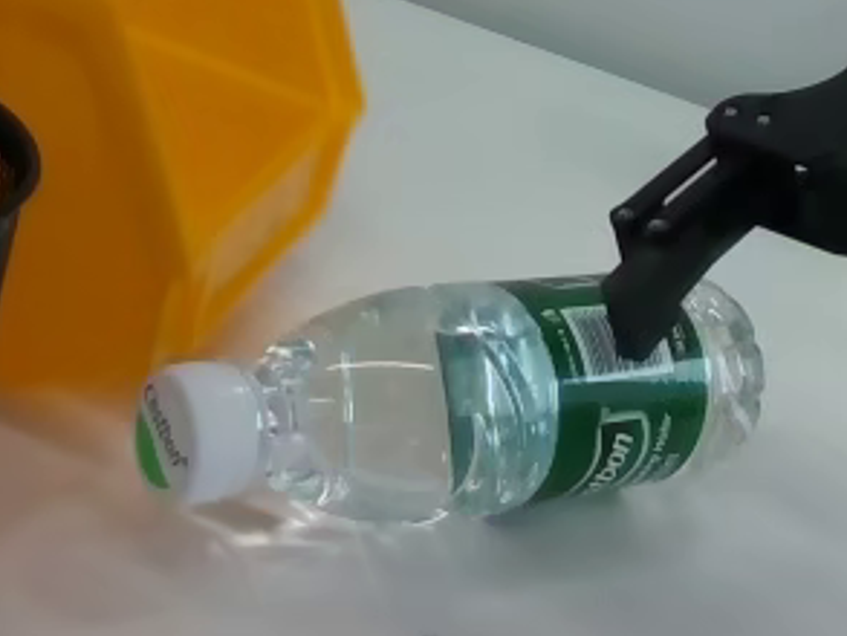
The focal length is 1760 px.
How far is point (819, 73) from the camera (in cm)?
84.8
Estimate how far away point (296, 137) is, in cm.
52.8
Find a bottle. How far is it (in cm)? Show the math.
Location: (469, 403)
Edges: (437, 284), (462, 517)
Apparent span = sqrt((462 - 437)^2 + (517 - 284)^2) = 234 px
Actual span: about 5.8 cm
Depth = focal length * actual span / apparent span = 1760 * 5.8 / 234 = 43.6 cm
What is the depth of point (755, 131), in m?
0.390
